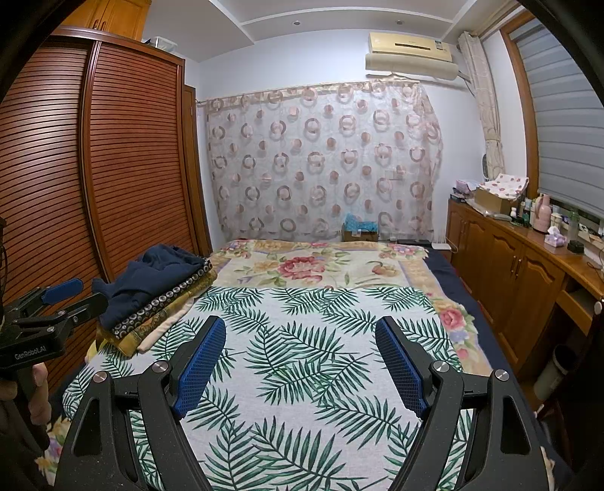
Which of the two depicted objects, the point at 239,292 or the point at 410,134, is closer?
the point at 239,292

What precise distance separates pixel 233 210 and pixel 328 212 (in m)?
0.949

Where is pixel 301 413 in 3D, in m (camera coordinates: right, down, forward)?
(-0.001, 0.193, 0.247)

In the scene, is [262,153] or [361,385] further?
[262,153]

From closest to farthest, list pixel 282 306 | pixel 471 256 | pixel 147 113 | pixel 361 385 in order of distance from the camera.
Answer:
pixel 361 385 < pixel 282 306 < pixel 147 113 < pixel 471 256

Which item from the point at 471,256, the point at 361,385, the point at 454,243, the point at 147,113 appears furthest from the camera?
the point at 454,243

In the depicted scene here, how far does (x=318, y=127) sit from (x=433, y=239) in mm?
1487

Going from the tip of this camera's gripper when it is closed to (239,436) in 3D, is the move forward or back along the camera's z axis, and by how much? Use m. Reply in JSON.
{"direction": "forward", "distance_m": 0.084}

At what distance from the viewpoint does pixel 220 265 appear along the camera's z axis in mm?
1242

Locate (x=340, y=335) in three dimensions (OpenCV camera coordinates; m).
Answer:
(0.065, 0.131, 0.375)

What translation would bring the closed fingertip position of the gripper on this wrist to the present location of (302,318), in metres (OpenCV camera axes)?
(0.001, 0.075, 0.297)

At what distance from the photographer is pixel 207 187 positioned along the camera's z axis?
2194 mm

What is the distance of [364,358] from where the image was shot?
1.055ft

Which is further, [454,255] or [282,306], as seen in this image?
[454,255]

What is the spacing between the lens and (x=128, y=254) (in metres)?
0.871

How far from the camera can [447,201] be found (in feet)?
6.035

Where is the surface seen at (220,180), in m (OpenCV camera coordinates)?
(-0.809, -0.773, 2.166)

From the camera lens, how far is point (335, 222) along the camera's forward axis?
7.008 feet

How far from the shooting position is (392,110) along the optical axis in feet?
5.390

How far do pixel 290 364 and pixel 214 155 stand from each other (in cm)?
227.6

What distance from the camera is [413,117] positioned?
1618 mm

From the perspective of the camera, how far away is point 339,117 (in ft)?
5.805

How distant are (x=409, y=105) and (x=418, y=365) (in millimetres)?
2234

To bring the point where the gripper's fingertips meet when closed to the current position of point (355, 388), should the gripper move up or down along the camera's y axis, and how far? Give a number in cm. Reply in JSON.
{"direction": "down", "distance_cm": 13.7}

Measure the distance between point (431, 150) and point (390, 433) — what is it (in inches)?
85.01

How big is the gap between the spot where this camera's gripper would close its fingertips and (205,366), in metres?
0.060

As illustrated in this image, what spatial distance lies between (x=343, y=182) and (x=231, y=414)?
2.009 meters
